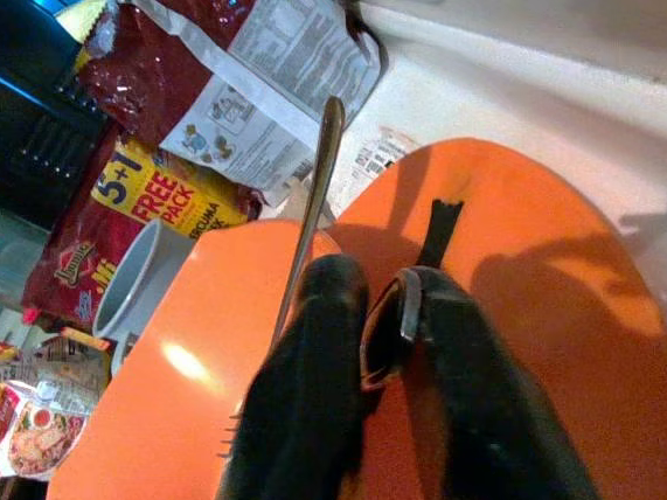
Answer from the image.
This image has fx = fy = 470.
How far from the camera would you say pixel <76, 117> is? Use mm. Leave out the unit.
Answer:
509
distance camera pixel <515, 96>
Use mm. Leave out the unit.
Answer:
185
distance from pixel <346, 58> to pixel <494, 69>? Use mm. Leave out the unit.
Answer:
146
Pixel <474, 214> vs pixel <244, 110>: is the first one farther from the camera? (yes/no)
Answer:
no
